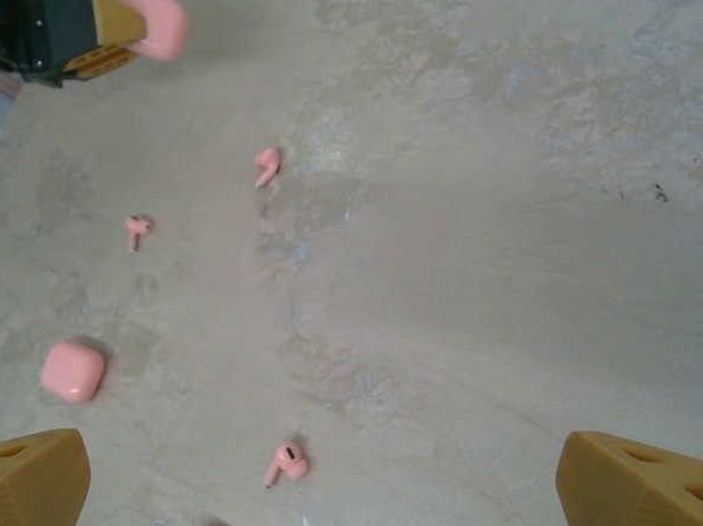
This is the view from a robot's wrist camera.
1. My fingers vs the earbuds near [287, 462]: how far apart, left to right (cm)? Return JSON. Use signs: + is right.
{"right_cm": -2.1}
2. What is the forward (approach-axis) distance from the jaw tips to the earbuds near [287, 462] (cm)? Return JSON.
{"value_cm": 13.2}
